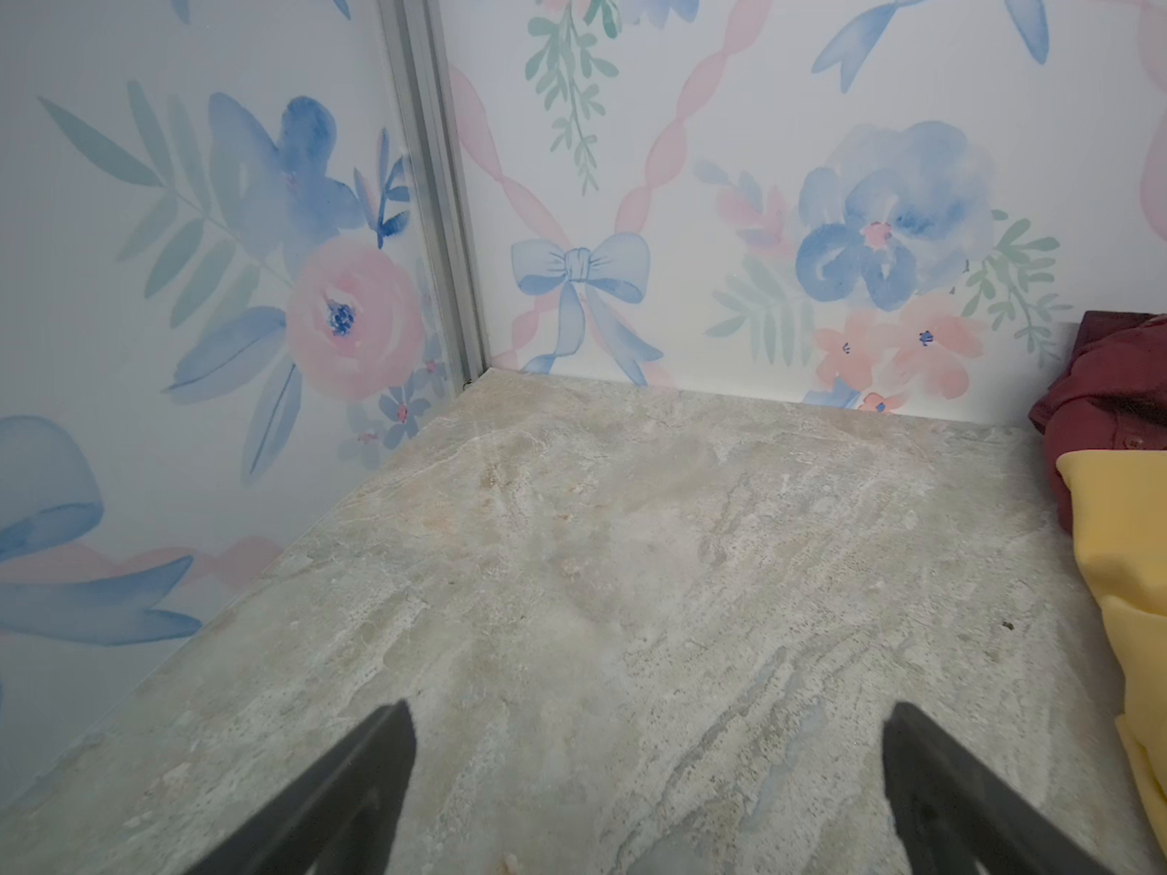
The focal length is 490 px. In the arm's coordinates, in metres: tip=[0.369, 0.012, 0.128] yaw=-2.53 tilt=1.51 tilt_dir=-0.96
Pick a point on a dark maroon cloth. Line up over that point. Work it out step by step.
Dark maroon cloth: pixel (1122, 402)
Spot straight below the gripper: below the image
Gap right in the image ≈ 0.351 m
Gap up in the image ≈ 0.265 m
Image right, in the arm's axes = (cos(yaw), sin(yaw)) = (cos(-2.53), sin(-2.53)) = (-0.819, -0.574)
Image up, in the arm's axes = (-sin(yaw), cos(yaw)) = (0.574, -0.819)
Move = gap right · image right + gap up · image up = 0.351 · (-0.819, -0.574) + 0.265 · (0.574, -0.819) = (-0.135, -0.419) m
Target = tip + move = (0.369, 0.012) + (-0.135, -0.419) = (0.234, -0.407) m
Distance to move = √((-0.135)² + (-0.419)²) = 0.440 m
Lined up before moving (within 0.02 m)? 0.440 ≥ 0.02, so no
